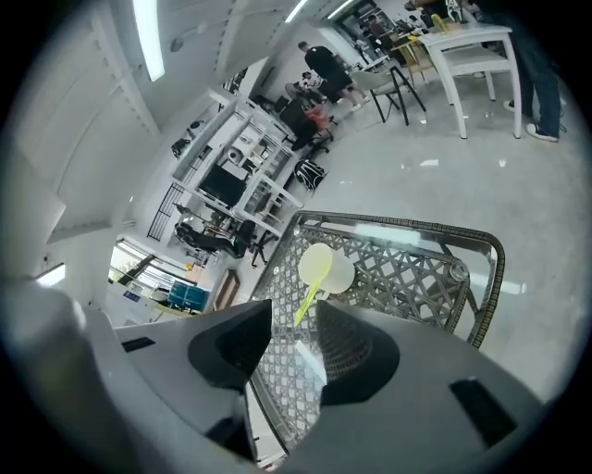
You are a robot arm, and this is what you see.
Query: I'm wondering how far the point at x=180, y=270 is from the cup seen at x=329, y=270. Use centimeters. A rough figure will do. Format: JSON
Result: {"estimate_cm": 748}
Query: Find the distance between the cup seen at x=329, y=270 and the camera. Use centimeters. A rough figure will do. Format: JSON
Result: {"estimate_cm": 22}
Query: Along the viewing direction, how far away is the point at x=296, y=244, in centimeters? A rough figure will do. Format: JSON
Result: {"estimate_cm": 49}
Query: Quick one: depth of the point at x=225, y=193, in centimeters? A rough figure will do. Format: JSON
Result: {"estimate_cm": 144}
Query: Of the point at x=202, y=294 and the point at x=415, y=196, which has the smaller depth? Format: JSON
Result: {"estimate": "point at x=415, y=196"}
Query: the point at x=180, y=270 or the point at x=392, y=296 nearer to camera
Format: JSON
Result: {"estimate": "point at x=392, y=296"}
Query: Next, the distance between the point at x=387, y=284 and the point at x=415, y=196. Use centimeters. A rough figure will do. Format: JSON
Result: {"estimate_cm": 93}
